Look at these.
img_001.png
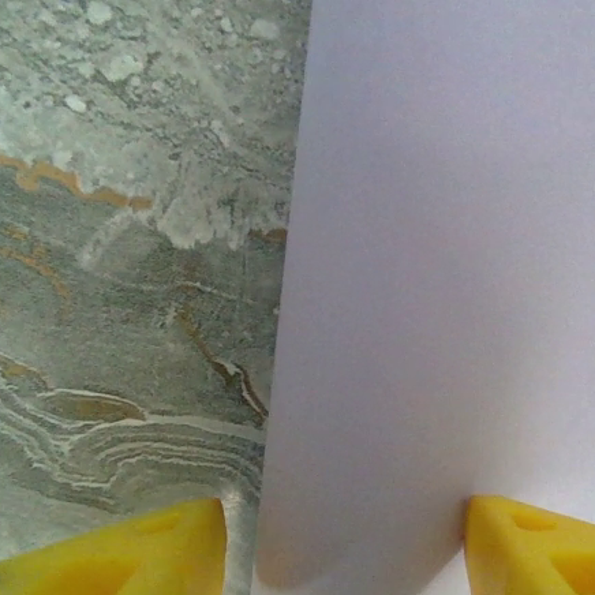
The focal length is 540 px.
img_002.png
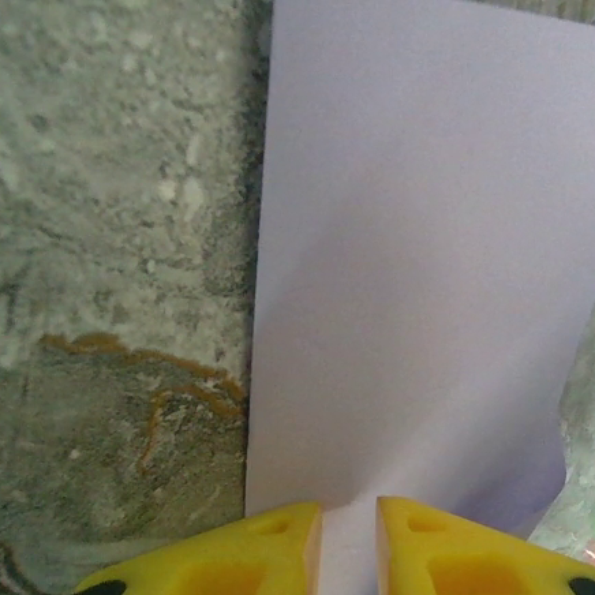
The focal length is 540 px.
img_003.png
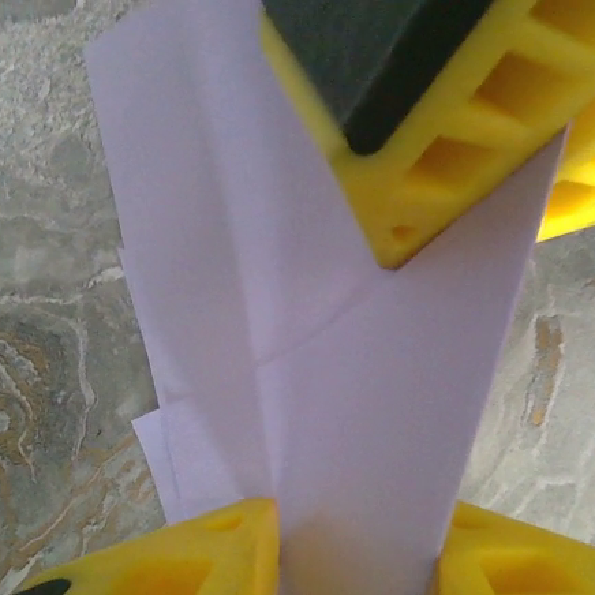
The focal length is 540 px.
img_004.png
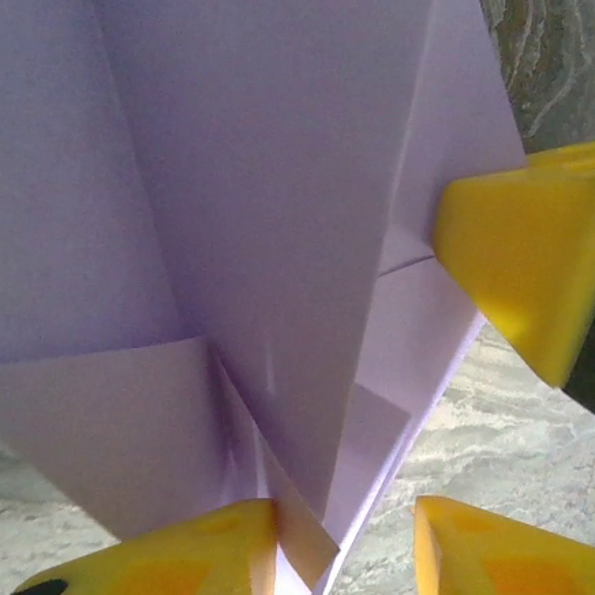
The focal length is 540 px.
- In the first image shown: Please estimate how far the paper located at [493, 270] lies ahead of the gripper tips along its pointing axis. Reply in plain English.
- 2.1cm in the pointing direction.
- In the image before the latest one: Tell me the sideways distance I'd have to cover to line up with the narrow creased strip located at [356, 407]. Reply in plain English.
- About 0.2cm to the right.
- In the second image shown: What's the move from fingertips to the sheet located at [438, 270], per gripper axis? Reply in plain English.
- 1.5cm to the right, 4.2cm up and 1.3cm forward in the hand's frame.
